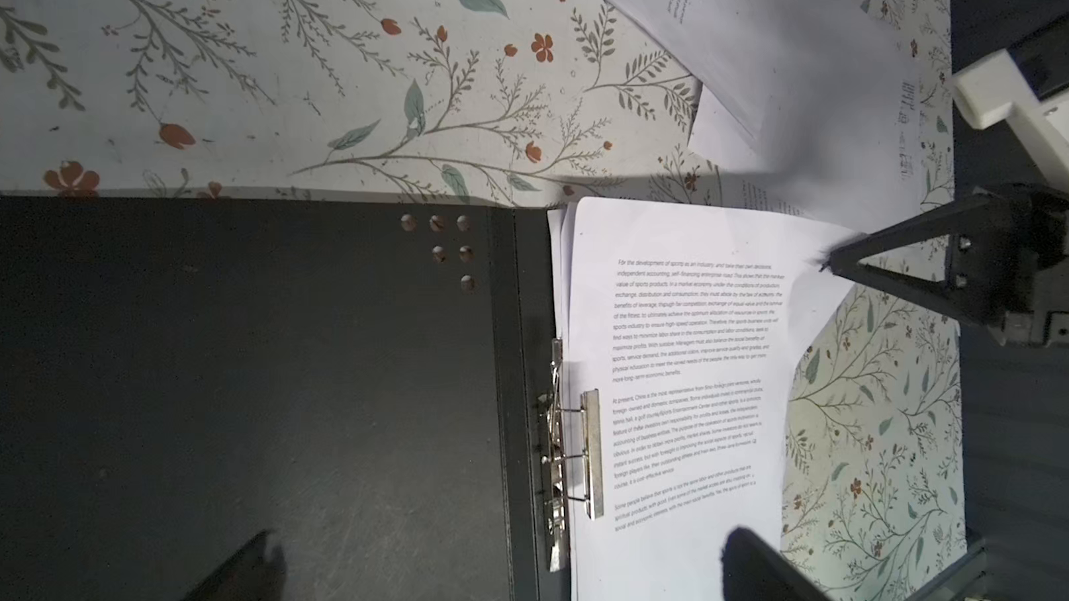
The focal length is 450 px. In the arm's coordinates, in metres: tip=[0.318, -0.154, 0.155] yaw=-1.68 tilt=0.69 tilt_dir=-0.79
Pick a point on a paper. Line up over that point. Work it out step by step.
Paper: pixel (702, 298)
Where the gripper would land: (368, 429)
Error right in the picture ≈ 0.237 m
Error up in the picture ≈ 0.063 m
Picture right, in the arm's axes = (cos(yaw), sin(yaw)) = (cos(-1.68), sin(-1.68)) = (-0.109, -0.994)
Picture up, in the arm's axes = (-sin(yaw), cos(yaw)) = (0.994, -0.109)
Move = error right * picture right + error up * picture up = 0.237 * (-0.109, -0.994) + 0.063 * (0.994, -0.109) = (0.037, -0.242) m
Goal = tip + move = (0.318, -0.154) + (0.037, -0.242) = (0.355, -0.396) m
Distance to move = sqrt(0.037^2 + (-0.242)^2) = 0.245 m
Lined up before the move (within 0.02 m)? 0.245 >= 0.02, so no
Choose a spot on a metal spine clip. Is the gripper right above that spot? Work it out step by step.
Metal spine clip: pixel (557, 459)
Where the gripper would land: (368, 429)
Error right in the picture ≈ 0.109 m
Error up in the picture ≈ -0.028 m
Picture right, in the arm's axes = (cos(yaw), sin(yaw)) = (cos(-1.68), sin(-1.68)) = (-0.109, -0.994)
Picture up, in the arm's axes = (-sin(yaw), cos(yaw)) = (0.994, -0.109)
Move = error right * picture right + error up * picture up = 0.109 * (-0.109, -0.994) + (-0.028) * (0.994, -0.109) = (-0.040, -0.105) m
Goal = tip + move = (0.318, -0.154) + (-0.040, -0.105) = (0.278, -0.259) m
Distance to move = sqrt((-0.040)^2 + (-0.105)^2) = 0.112 m
Lined up (within 0.02 m)? 0.112 >= 0.02, so no
